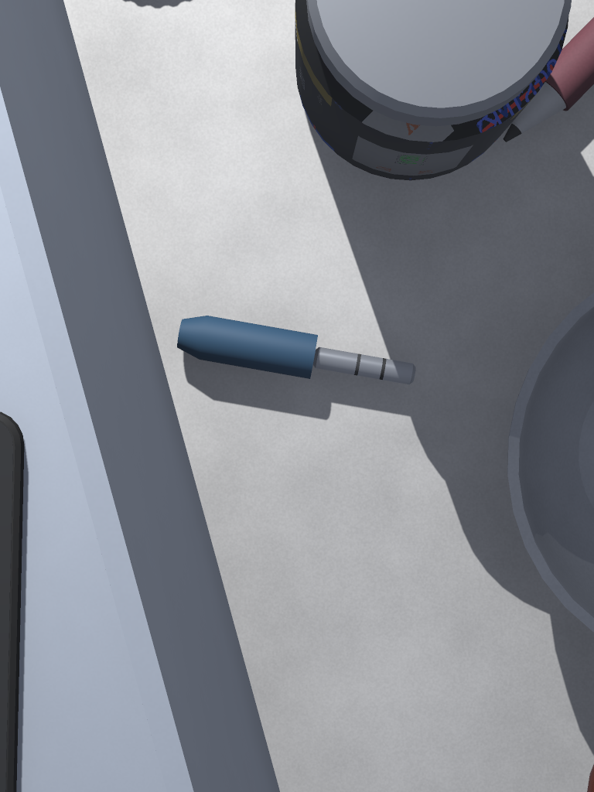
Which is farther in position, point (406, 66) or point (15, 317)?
point (15, 317)

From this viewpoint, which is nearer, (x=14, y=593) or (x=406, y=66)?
(x=406, y=66)

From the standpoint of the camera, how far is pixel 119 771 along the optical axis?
42.9cm

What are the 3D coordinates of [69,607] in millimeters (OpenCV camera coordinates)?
(-68, 63, 428)

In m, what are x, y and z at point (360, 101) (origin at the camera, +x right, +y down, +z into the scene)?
(0.015, -0.071, 0.348)

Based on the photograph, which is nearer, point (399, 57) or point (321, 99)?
point (399, 57)

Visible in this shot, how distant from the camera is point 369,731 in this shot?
43.2 centimetres

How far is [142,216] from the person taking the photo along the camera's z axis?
429 mm

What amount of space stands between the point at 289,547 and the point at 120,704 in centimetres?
6.9

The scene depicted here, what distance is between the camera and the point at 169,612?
294 millimetres

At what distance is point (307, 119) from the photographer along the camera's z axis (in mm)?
428

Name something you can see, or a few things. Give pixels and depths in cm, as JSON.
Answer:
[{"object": "plug", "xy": [279, 350], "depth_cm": 41.6}]

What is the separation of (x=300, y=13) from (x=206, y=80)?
0.272 ft

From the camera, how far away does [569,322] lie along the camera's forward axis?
389 mm

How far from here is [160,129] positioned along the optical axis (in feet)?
1.406

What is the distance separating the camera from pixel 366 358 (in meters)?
0.421

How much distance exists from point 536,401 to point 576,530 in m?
0.042

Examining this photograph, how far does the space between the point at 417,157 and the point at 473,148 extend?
0.62 inches
